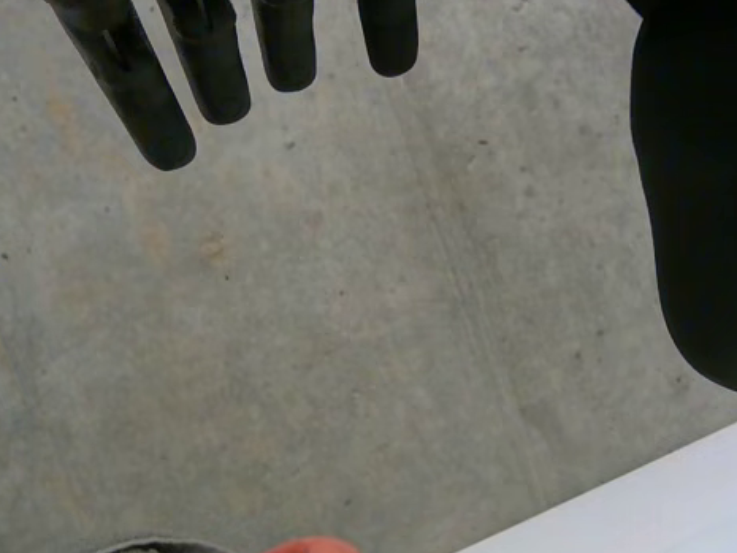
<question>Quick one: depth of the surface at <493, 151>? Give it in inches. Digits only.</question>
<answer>28.3</answer>
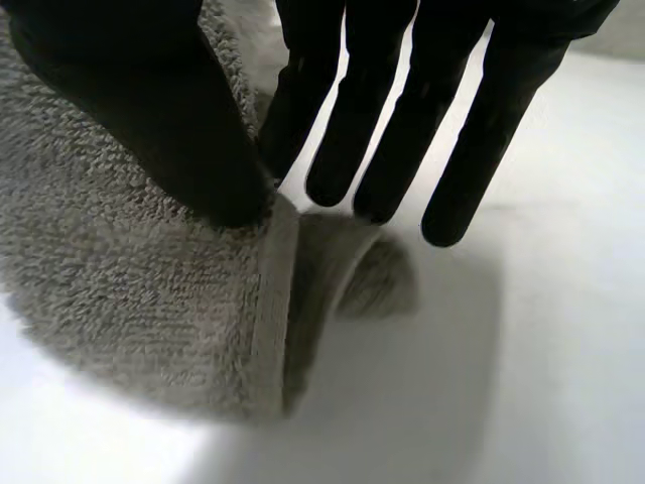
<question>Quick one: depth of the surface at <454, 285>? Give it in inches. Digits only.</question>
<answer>6.3</answer>
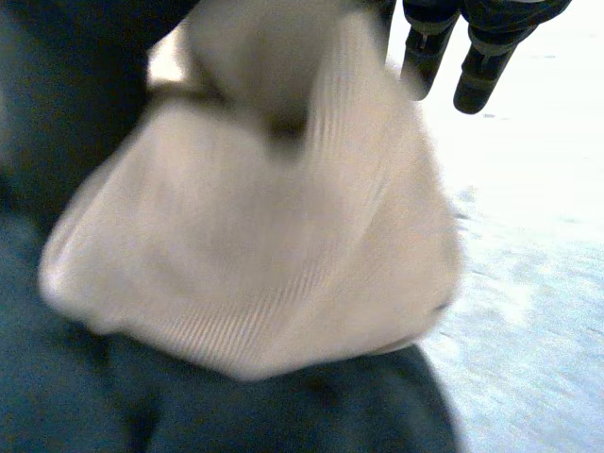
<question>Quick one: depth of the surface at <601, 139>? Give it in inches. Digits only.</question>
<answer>19.1</answer>
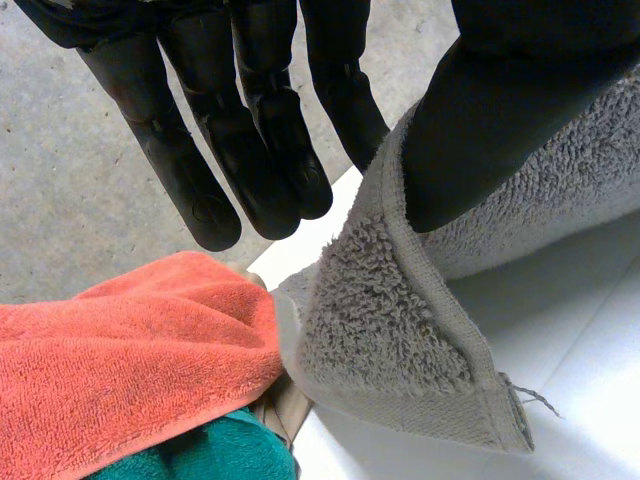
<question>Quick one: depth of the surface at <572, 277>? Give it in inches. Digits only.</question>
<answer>8.9</answer>
